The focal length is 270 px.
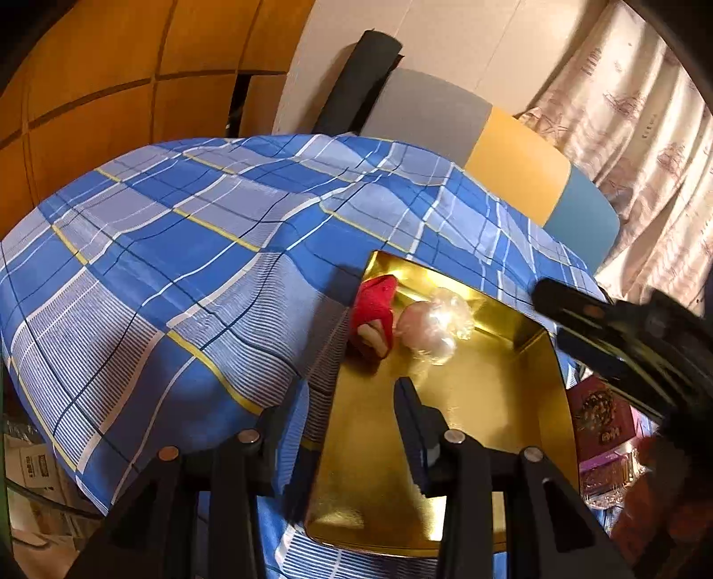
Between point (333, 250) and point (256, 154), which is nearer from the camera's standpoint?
point (333, 250)

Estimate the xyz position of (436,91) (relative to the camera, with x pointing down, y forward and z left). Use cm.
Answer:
(-78.1, 70.4, -30.6)

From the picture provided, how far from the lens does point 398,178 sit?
0.568 metres

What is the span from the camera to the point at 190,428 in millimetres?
160

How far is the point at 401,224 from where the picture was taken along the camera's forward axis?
18.06 inches

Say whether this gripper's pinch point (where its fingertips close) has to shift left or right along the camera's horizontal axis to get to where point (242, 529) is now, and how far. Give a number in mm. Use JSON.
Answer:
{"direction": "left", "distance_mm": 23}

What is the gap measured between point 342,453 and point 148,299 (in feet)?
0.739

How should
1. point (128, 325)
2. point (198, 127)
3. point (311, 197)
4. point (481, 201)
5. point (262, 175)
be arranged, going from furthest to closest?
point (198, 127)
point (481, 201)
point (262, 175)
point (311, 197)
point (128, 325)

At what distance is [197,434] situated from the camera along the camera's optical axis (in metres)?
0.159

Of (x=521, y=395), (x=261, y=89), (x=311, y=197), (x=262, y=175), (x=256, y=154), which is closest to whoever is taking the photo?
(x=521, y=395)

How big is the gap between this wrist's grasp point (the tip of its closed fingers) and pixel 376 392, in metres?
0.118

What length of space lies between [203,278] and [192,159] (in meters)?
0.356

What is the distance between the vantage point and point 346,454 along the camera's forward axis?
196 millimetres

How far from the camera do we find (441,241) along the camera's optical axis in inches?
18.74

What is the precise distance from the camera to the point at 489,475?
0.185 ft

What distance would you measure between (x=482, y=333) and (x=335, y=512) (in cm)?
28.7

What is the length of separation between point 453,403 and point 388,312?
11.7cm

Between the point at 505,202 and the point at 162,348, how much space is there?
0.972 metres

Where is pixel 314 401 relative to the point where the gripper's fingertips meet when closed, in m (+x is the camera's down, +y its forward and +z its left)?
(0.040, 0.087, 0.029)

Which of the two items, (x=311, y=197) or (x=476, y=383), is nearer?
(x=476, y=383)

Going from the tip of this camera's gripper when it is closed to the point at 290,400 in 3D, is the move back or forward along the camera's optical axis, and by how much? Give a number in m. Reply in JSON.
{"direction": "back", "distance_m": 0.034}

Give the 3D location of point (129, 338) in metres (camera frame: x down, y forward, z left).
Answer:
(0.024, 0.182, 0.194)

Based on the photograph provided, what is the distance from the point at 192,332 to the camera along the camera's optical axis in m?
0.206

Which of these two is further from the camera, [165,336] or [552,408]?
[552,408]

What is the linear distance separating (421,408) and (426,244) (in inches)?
15.53

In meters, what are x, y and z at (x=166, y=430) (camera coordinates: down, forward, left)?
(0.087, 0.153, 0.134)

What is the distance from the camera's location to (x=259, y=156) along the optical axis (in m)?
0.507
